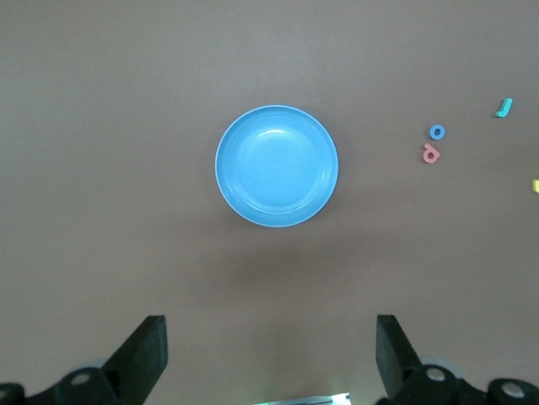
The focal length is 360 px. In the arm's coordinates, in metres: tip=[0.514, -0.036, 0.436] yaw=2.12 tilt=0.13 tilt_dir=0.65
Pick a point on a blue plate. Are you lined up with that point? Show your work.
Blue plate: at (277, 166)
Where the gripper would land: (285, 169)
Gap right in the picture ≈ -0.013 m
Gap up in the picture ≈ 0.006 m
Picture right, in the arm's axes = (cos(yaw), sin(yaw)) = (cos(2.12), sin(2.12)) = (-0.522, 0.853)
Picture up, in the arm's axes = (-sin(yaw), cos(yaw)) = (-0.853, -0.522)
Move = gap right · picture right + gap up · picture up = -0.013 · (-0.522, 0.853) + 0.006 · (-0.853, -0.522) = (0.002, -0.014) m
New position = tip + move = (0.514, -0.036) + (0.002, -0.014) = (0.516, -0.050) m
Distance to move = √(0.002² + (-0.014)²) = 0.014 m
Lined up (within 0.02 m)? 0.014 < 0.02, so yes
